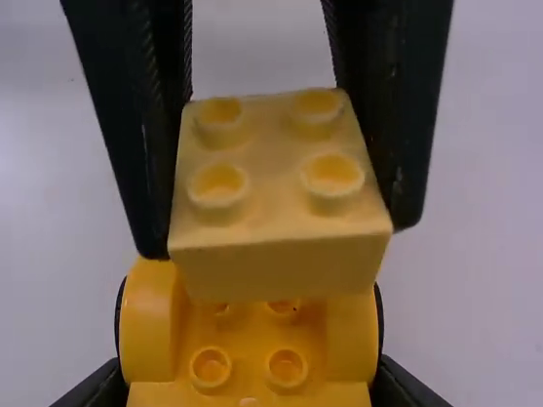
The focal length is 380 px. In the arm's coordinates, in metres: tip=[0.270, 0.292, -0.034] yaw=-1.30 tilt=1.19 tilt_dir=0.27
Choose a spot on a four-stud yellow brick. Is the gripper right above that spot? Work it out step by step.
Four-stud yellow brick: at (272, 220)
Spot straight below the gripper: (250, 379)
Gap right in the image ≈ 0.004 m
Gap up in the image ≈ 0.002 m
Image right, in the arm's axes = (cos(yaw), sin(yaw)) = (cos(-1.30), sin(-1.30)) = (0.267, -0.964)
Image up, in the arm's axes = (-sin(yaw), cos(yaw)) = (0.964, 0.267)
Move = gap right · image right + gap up · image up = 0.004 · (0.267, -0.964) + 0.002 · (0.964, 0.267) = (0.003, -0.003) m
Target = tip + move = (0.270, 0.292) + (0.003, -0.003) = (0.273, 0.289) m
Length of the move = √(0.003² + (-0.003)²) = 0.004 m
Lined up (within 0.02 m)? 0.004 < 0.02, so yes
